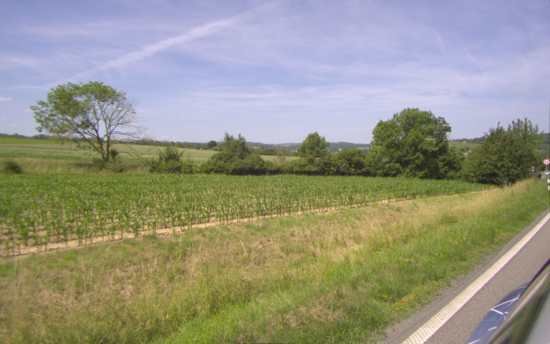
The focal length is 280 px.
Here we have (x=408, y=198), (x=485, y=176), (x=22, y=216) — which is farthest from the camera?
(x=485, y=176)

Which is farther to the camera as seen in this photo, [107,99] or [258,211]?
[107,99]

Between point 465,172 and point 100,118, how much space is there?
61.4 m

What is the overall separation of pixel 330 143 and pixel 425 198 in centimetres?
2202

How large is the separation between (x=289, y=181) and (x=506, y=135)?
3640 centimetres

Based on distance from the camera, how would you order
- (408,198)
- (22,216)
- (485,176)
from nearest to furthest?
(22,216), (408,198), (485,176)

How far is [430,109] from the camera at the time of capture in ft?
153

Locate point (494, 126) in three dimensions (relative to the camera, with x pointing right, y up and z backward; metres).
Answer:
(34.58, 6.23, -44.05)

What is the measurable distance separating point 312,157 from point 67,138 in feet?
102

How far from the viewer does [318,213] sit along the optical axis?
1317 centimetres

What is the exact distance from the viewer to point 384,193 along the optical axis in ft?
64.5

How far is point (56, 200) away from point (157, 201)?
4.55 meters

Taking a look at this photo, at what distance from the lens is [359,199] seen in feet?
57.5

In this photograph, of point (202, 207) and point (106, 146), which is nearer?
point (202, 207)

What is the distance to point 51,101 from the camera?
110 feet

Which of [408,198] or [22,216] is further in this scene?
[408,198]

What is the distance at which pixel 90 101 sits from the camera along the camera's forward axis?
37168 mm

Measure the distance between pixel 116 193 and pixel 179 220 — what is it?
6.15 meters

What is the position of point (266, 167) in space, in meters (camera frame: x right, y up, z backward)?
(-0.59, 0.19, -36.31)

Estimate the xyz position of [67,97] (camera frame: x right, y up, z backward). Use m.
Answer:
(-24.64, 8.24, -34.45)

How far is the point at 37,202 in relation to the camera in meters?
11.7

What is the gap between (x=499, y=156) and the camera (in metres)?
38.7

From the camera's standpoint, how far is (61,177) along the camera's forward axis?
22.9 metres
